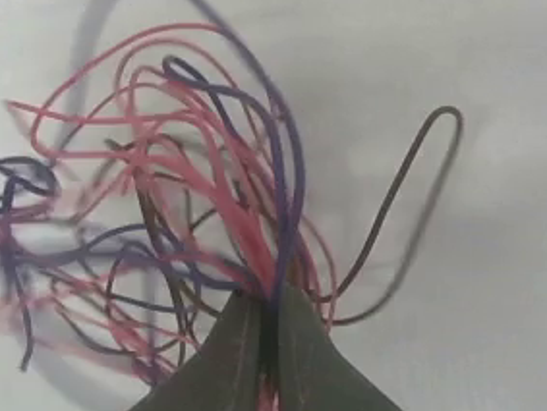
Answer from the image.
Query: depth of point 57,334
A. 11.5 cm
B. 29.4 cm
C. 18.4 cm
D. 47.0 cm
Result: B
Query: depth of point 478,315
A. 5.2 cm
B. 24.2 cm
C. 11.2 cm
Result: B
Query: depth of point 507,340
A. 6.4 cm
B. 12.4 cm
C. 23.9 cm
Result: C
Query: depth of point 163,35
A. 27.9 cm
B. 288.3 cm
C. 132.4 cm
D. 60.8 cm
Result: A
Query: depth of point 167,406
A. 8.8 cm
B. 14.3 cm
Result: A
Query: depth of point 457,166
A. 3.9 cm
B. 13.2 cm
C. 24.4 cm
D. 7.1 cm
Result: C
